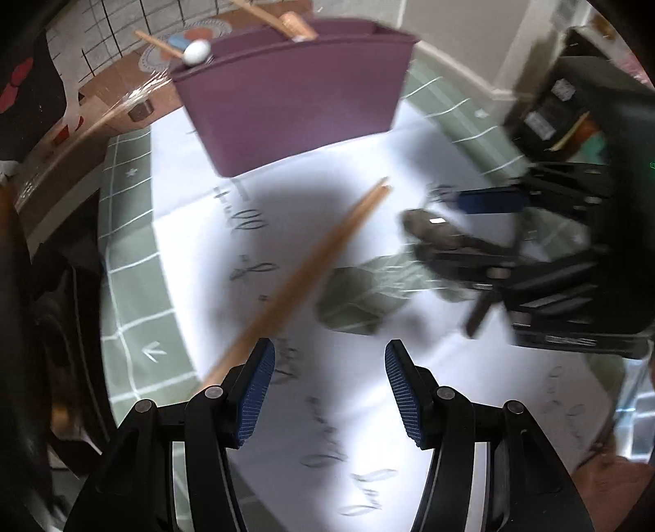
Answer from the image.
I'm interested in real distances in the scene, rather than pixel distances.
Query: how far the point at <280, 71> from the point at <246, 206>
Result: Best guess: 105 mm.
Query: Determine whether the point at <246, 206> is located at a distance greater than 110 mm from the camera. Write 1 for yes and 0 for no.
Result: 1
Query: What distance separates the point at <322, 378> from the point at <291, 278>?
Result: Roughly 68 mm.
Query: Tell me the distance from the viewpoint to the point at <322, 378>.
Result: The depth is 145 mm.
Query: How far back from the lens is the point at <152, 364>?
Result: It's about 134 mm away.
